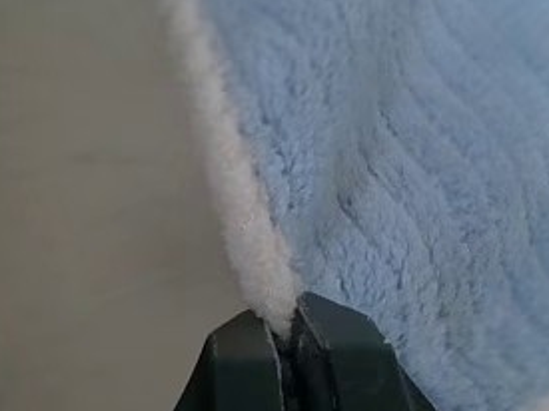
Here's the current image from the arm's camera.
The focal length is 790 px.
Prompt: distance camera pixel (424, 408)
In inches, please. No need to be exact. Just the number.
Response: 3

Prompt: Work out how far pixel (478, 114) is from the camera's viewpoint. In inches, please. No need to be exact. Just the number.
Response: 5

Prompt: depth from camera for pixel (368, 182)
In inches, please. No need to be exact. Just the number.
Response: 4

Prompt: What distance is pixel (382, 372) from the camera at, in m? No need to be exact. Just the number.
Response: 0.07

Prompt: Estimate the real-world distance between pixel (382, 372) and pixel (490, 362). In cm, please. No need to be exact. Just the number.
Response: 4

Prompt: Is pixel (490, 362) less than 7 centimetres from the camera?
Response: No.

